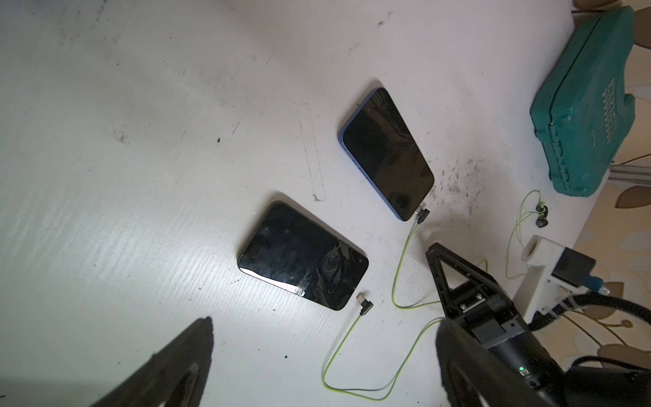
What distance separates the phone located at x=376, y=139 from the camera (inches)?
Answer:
It's 9.5 inches away.
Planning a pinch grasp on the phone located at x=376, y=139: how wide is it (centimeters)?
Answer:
Looks like 7.3 centimeters.
